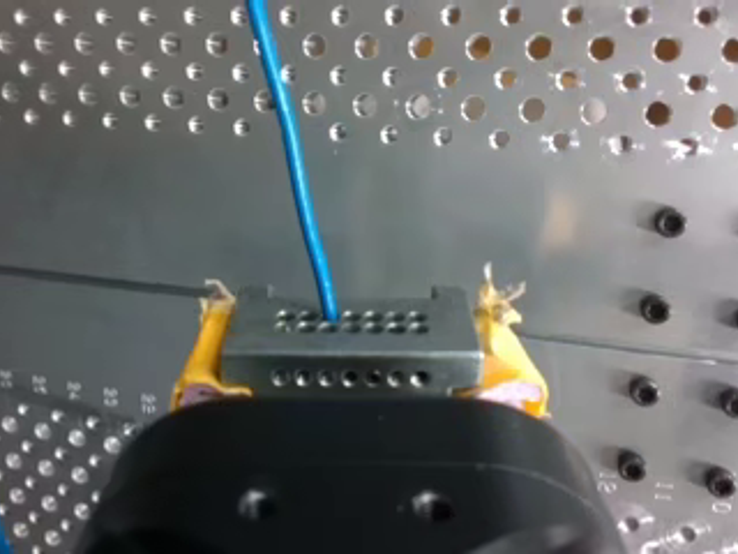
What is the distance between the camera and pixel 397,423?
8.4 cm
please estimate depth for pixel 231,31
26.4 cm
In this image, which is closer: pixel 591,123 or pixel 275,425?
pixel 275,425
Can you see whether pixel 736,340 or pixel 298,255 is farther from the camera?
pixel 298,255
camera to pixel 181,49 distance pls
27.2 cm
